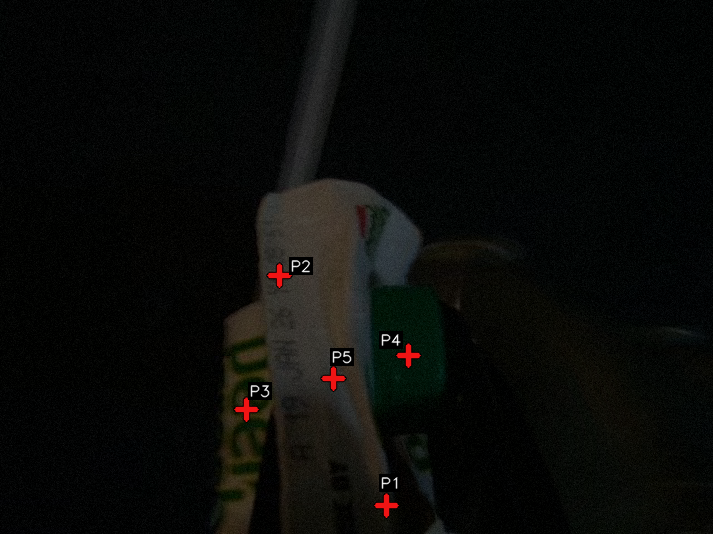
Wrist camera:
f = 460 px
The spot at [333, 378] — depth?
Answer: 72 millimeters.
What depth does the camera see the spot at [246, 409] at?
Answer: 86 millimeters.
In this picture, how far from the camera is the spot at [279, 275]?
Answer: 79 millimeters.
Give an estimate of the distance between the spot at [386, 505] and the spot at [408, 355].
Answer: 23 millimeters.
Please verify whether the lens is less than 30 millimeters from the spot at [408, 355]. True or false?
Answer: False.
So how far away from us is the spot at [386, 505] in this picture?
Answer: 69 millimeters.
